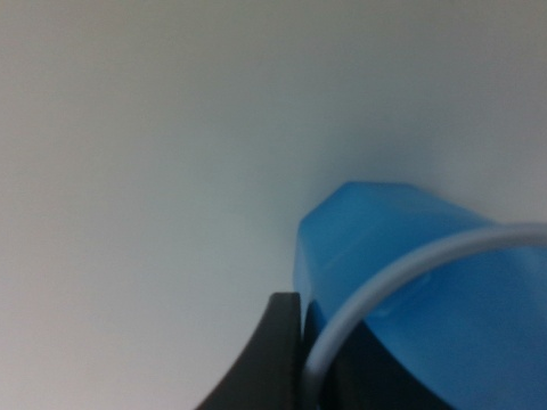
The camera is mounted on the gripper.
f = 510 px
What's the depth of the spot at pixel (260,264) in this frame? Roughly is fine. Approximately 18 cm
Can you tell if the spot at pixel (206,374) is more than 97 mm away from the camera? Yes
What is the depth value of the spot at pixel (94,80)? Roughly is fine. Approximately 16 cm
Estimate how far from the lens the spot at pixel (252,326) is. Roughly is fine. Approximately 18 cm
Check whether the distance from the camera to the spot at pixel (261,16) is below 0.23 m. Yes
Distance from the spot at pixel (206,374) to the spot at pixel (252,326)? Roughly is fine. Approximately 3 cm
